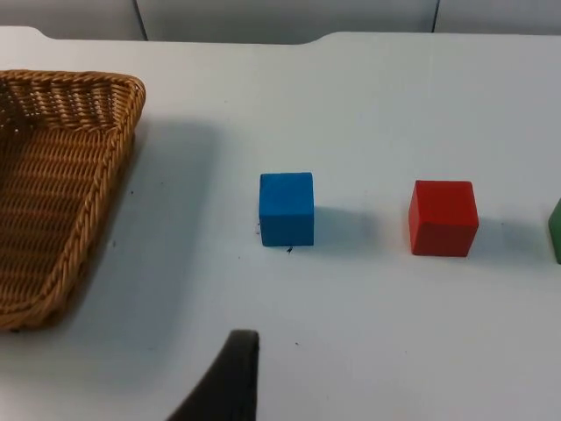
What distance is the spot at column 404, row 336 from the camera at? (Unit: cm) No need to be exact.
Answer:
About 44 cm from the camera.
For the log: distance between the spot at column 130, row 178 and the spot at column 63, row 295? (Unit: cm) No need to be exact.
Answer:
About 17 cm apart.
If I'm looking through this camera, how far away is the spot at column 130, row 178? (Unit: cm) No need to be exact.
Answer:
It's 57 cm away.
